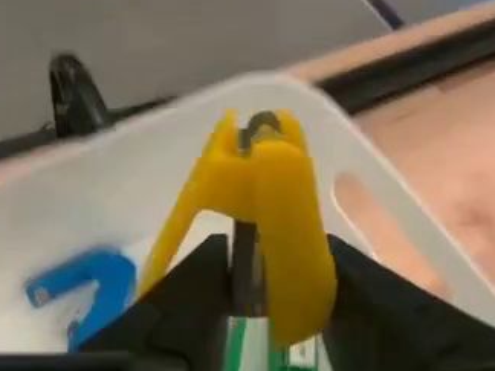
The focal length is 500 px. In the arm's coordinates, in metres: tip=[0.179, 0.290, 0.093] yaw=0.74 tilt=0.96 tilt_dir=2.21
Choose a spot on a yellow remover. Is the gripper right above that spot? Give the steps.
Yellow remover: pixel (254, 232)
Spot straight below the gripper: (275, 254)
Gap right in the image ≈ -0.008 m
Gap up in the image ≈ -0.006 m (measured parallel to the ground, though from here the point appears above the landing spot)
Image right, in the arm's axes = (cos(yaw), sin(yaw)) = (cos(0.74), sin(0.74)) = (0.738, 0.674)
Image up, in the arm's axes = (-sin(yaw), cos(yaw)) = (-0.674, 0.738)
Move = gap right × image right + gap up × image up = -0.008 × (0.738, 0.674) + (-0.006) × (-0.674, 0.738) = (-0.002, -0.010) m
Goal = tip + move = (0.179, 0.290) + (-0.002, -0.010) = (0.177, 0.280) m
Length of the move = √((-0.002)² + (-0.010)²) = 0.010 m
Lined up (within 0.02 m)? 0.010 < 0.02, so yes
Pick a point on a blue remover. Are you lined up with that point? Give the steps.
Blue remover: pixel (101, 277)
Spot straight below the gripper: (275, 254)
Gap right in the image ≈ -0.047 m
Gap up in the image ≈ 0.027 m (measured parallel to the ground, though from here the point appears below the landing spot)
Image right, in the arm's axes = (cos(yaw), sin(yaw)) = (cos(0.74), sin(0.74)) = (0.738, 0.674)
Image up, in the arm's axes = (-sin(yaw), cos(yaw)) = (-0.674, 0.738)
Move = gap right × image right + gap up × image up = -0.047 × (0.738, 0.674) + 0.027 × (-0.674, 0.738) = (-0.053, -0.012) m
Goal = tip + move = (0.179, 0.290) + (-0.053, -0.012) = (0.126, 0.278) m
Length of the move = √((-0.053)² + (-0.012)²) = 0.054 m
Lined up (within 0.02 m)? 0.054 ≥ 0.02, so no
